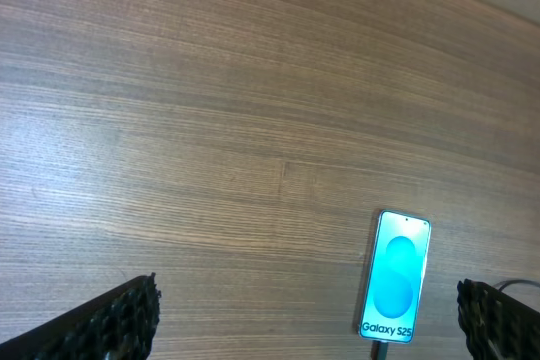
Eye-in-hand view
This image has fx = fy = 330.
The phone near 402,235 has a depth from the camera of 38.9 cm.
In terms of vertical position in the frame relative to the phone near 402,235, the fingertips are further down.
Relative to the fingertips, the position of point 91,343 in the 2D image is lower.
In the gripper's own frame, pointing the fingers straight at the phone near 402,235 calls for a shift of 10.5 cm to the right and 15.8 cm down.
